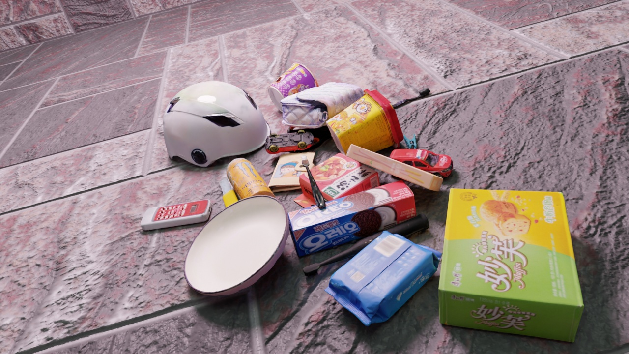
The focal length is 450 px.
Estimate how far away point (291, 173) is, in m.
0.908
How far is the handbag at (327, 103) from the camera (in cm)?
104.3
